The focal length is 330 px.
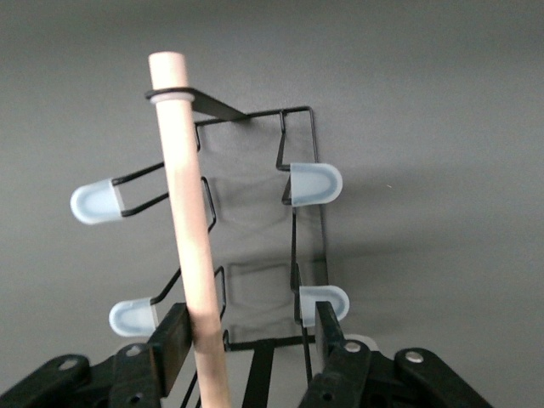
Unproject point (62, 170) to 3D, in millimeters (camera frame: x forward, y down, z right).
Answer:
(321, -37, -208)

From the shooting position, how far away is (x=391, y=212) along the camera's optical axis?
1.002 feet

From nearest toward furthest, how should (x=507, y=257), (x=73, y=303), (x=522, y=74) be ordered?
(x=522, y=74) → (x=507, y=257) → (x=73, y=303)

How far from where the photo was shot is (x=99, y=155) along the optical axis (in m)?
0.316

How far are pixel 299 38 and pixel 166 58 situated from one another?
0.649 ft

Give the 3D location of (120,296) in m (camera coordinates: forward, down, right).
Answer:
(0.338, 0.091, -0.159)

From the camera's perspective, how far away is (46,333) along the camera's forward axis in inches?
13.78

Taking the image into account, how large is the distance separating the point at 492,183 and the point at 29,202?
0.445 metres

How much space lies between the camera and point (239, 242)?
320mm

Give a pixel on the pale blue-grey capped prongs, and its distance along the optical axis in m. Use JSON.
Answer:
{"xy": [313, 184], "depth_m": 0.156}

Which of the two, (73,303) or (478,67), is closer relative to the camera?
(478,67)

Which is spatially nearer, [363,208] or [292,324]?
[363,208]

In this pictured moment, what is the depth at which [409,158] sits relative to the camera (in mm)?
297

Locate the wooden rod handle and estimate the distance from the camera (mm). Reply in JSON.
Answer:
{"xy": [191, 246], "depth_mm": 138}

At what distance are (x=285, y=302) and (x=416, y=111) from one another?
216 mm

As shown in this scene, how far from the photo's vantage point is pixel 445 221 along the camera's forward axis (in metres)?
0.303

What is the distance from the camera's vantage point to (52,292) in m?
0.342

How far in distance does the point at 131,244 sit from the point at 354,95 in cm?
25.6

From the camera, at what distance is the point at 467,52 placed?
28.0 centimetres
